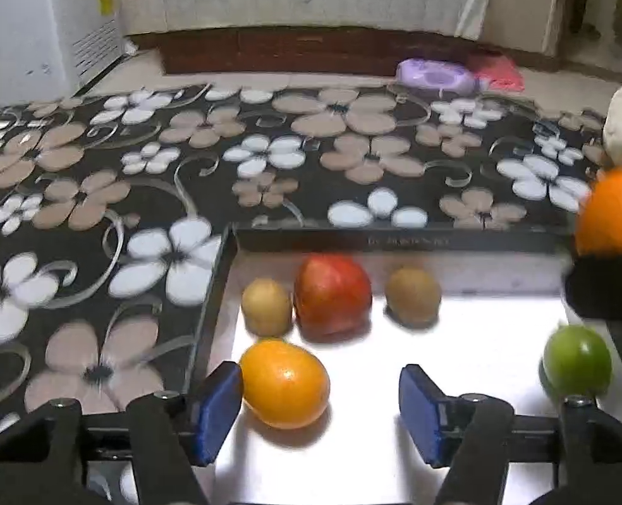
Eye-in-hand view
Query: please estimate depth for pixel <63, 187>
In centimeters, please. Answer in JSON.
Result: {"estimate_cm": 30.6}
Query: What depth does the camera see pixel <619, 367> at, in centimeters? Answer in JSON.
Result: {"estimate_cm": 16.7}
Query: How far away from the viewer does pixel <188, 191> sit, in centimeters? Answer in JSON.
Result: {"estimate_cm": 30.1}
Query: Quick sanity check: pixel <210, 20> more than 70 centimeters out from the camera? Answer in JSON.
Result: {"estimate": true}
